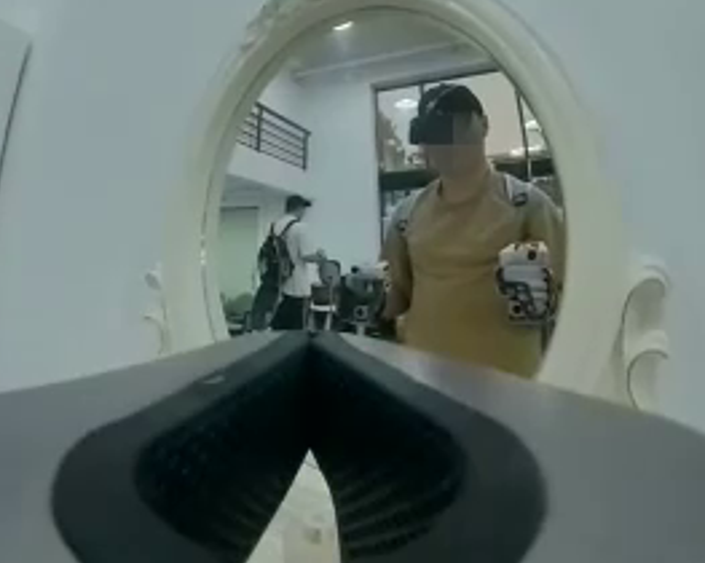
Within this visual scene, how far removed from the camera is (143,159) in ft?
1.973

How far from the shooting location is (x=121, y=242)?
620mm

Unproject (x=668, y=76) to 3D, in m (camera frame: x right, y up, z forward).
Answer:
(0.328, 0.178, 0.320)

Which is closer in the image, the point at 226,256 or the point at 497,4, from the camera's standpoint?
the point at 497,4

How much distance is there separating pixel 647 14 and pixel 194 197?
620 mm

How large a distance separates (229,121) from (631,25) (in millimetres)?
528

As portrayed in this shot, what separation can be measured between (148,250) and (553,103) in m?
0.585

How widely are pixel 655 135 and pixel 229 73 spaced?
53.2cm

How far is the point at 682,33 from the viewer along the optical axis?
1.012 ft

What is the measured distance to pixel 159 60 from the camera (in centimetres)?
59.1

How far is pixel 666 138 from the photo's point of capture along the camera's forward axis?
0.329 meters

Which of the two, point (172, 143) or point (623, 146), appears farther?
point (172, 143)

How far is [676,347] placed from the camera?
1.083 feet

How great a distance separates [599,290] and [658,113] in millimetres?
182

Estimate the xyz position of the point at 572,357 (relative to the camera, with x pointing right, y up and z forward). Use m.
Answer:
(0.204, -0.081, 0.380)

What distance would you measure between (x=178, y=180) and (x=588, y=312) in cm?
54.0

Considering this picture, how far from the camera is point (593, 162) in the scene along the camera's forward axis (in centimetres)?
35.0

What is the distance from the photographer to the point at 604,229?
13.88 inches

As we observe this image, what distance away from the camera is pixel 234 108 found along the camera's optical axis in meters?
0.526

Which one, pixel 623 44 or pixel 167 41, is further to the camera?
pixel 167 41

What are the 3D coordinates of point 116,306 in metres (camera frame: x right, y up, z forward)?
(-0.379, -0.061, 0.626)
